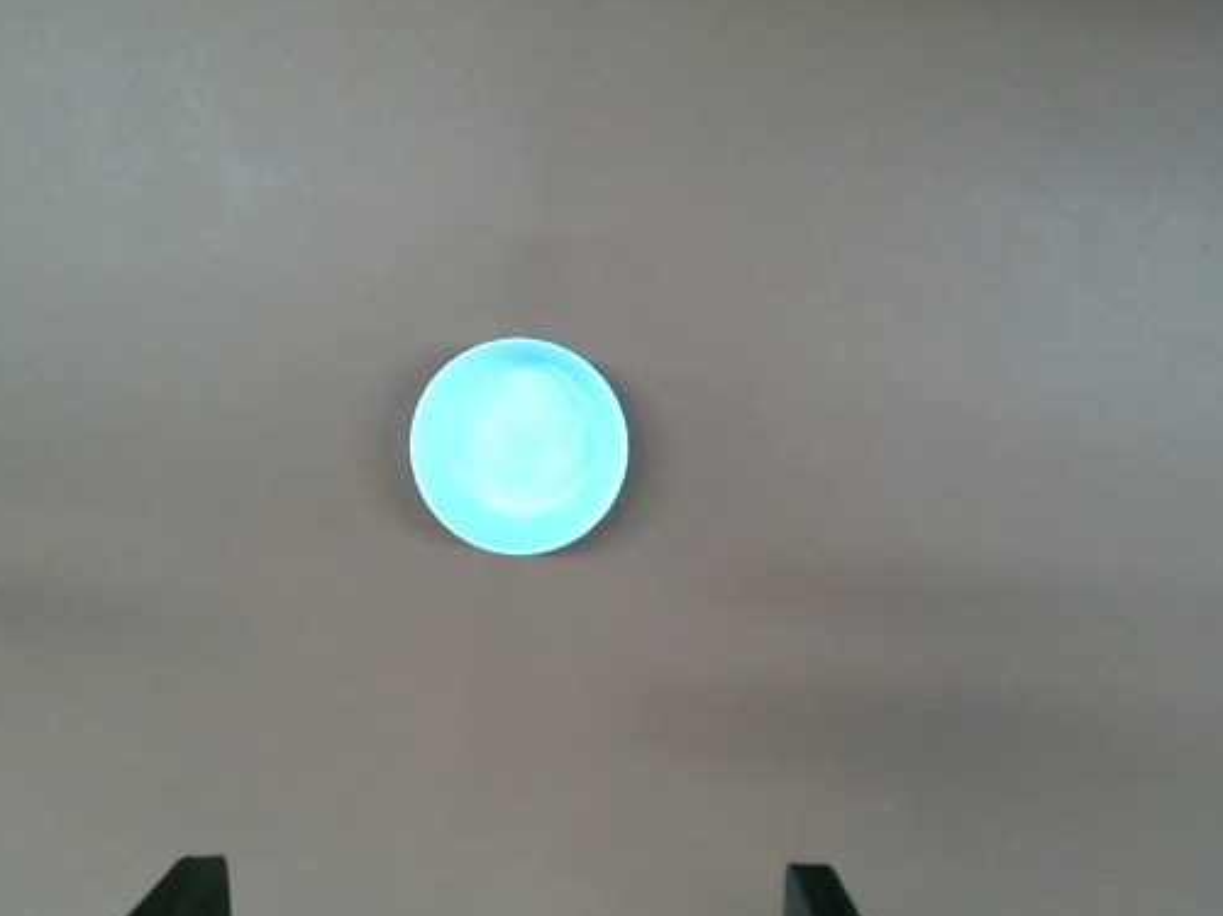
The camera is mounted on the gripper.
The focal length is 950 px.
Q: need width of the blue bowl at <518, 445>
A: about 12.4 centimetres
